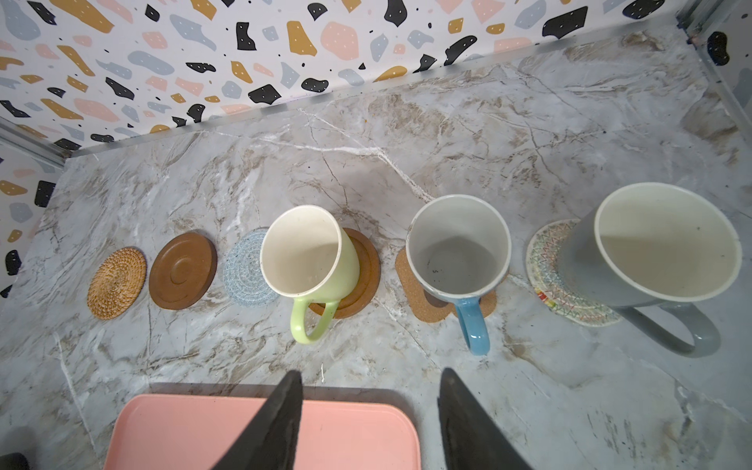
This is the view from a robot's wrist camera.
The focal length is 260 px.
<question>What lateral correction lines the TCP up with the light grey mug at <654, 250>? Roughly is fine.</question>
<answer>Approximately 0.24 metres right.</answer>
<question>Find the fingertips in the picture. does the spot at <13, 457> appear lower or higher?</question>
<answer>The spot at <13, 457> is lower in the picture.</answer>
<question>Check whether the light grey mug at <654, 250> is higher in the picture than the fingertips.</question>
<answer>Yes.</answer>
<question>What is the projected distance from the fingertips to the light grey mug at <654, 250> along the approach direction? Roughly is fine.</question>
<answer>0.13 metres more.</answer>
